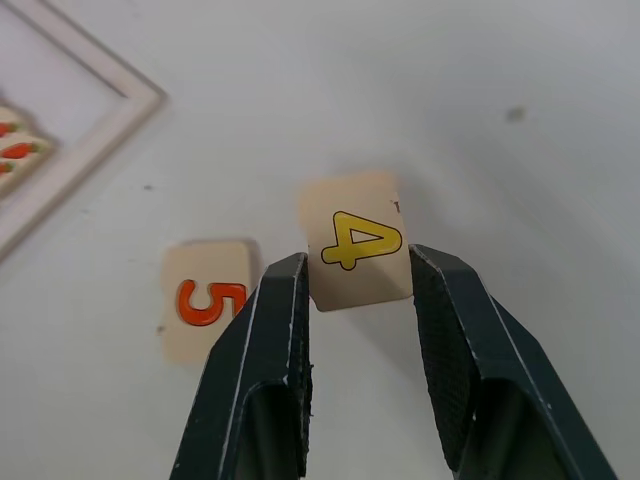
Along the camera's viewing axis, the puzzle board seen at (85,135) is 14.6 cm out.
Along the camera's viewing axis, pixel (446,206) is 14.1 cm out.
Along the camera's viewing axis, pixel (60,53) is 15.4 cm out.
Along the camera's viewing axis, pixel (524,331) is 6.6 cm out.
